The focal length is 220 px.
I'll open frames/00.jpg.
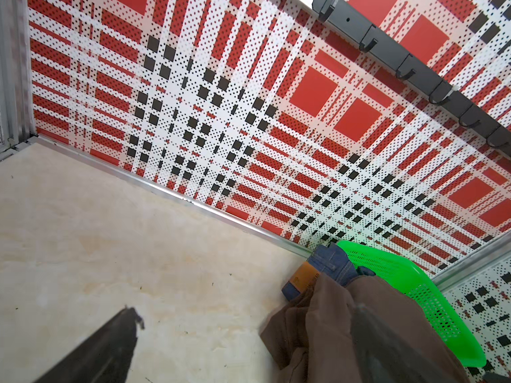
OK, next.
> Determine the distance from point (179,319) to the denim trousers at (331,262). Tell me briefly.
Roughly 35 centimeters in a straight line.
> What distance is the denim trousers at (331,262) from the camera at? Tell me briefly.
I'd say 53 centimeters.
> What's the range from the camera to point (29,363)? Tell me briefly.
It's about 24 centimeters away.
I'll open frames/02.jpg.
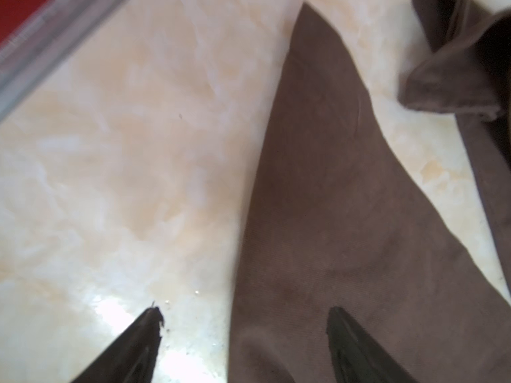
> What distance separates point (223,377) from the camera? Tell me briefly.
Point (223,377) sits about 15 centimeters away.
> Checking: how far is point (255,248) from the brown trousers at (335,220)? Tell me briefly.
I'd say 6 centimeters.
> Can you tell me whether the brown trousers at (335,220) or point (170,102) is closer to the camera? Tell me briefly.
Point (170,102) is closer to the camera.
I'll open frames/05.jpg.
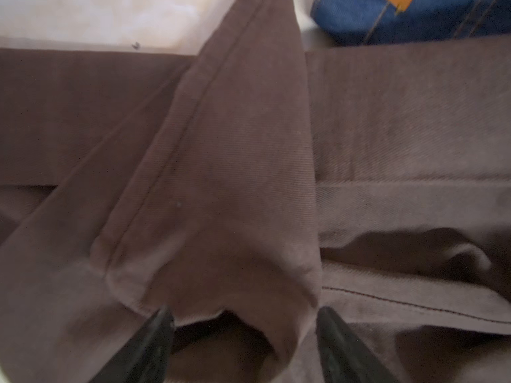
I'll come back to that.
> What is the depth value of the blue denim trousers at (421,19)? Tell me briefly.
14 centimeters.
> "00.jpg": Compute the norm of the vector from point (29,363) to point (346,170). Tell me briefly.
Estimated: 63 centimeters.
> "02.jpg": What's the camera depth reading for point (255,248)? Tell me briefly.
Depth: 16 centimeters.
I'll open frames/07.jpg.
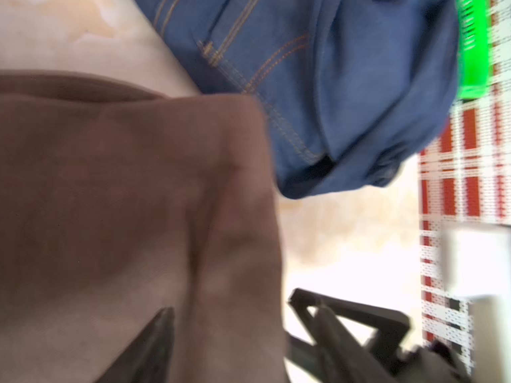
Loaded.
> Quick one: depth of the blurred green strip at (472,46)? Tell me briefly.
Approximately 37 centimeters.
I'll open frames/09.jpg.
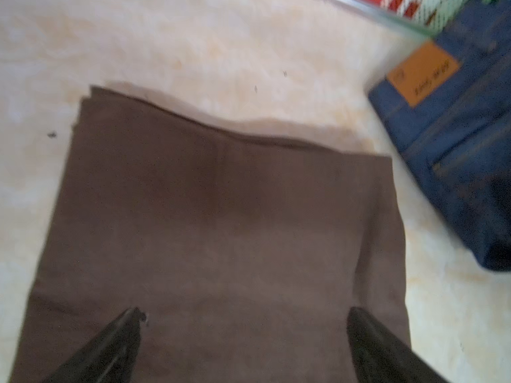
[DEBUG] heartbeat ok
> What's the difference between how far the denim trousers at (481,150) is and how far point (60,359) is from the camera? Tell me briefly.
Looks like 11 centimeters.
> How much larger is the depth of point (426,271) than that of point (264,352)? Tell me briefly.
by 13 centimeters
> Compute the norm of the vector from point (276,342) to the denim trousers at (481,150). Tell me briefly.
31 centimeters
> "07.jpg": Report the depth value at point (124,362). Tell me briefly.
Estimated at 6 centimeters.
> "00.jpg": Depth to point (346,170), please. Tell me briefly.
57 centimeters, roughly.
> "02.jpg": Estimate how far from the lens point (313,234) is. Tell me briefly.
Around 17 centimeters.
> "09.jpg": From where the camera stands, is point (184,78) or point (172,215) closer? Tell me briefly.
I'd say point (172,215).
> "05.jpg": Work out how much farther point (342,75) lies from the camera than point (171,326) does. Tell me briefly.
Point (342,75) is 3 centimeters farther back.
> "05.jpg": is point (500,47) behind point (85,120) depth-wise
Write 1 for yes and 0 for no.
0
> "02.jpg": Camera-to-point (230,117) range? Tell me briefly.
Close to 16 centimeters.
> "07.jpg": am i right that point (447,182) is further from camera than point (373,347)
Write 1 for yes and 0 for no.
1
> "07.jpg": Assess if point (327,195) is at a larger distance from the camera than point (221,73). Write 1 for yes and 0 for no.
1
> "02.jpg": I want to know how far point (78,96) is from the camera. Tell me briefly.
Roughly 14 centimeters from the viewpoint.
